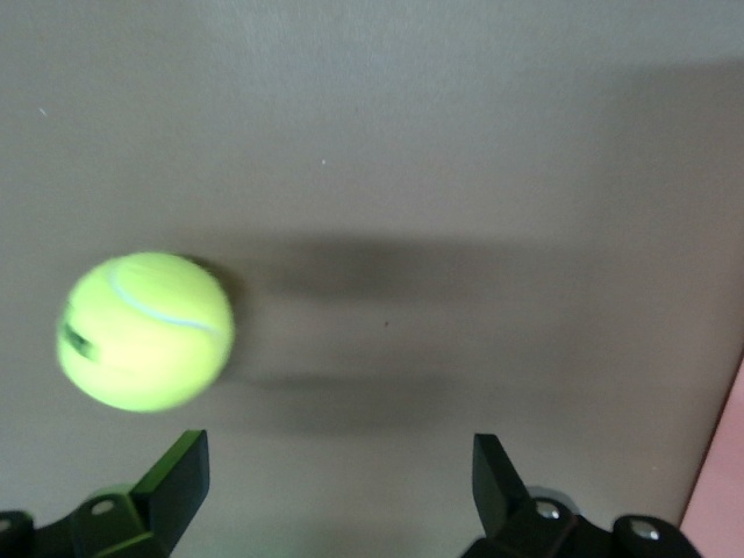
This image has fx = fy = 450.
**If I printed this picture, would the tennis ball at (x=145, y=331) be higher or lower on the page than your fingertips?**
The tennis ball at (x=145, y=331) is higher in the picture.

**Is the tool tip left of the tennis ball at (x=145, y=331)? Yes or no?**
No

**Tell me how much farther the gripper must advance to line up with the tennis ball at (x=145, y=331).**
Close to 14 mm.

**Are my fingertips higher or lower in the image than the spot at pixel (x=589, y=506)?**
The fingertips are higher in the image.

